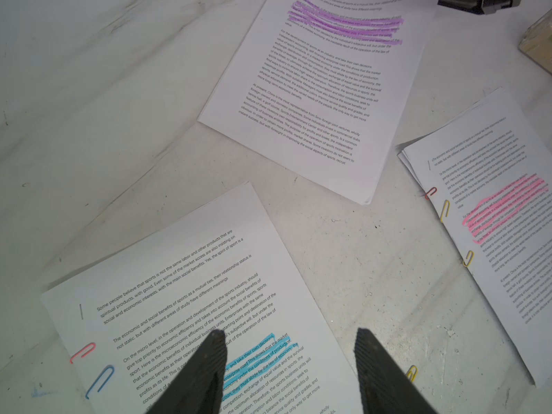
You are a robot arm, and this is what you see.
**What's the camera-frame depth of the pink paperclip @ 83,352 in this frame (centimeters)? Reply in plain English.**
From the lens, the pink paperclip @ 83,352 is about 21.5 centimeters away.

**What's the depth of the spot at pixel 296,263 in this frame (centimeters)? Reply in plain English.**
From the lens, the spot at pixel 296,263 is about 24.9 centimeters away.

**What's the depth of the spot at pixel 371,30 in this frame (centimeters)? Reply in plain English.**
From the lens, the spot at pixel 371,30 is about 31.3 centimeters away.

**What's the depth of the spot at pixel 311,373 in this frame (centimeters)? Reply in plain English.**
From the lens, the spot at pixel 311,373 is about 23.1 centimeters away.

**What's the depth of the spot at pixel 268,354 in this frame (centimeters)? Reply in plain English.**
From the lens, the spot at pixel 268,354 is about 23.0 centimeters away.

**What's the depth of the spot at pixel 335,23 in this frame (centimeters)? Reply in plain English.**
From the lens, the spot at pixel 335,23 is about 30.8 centimeters away.

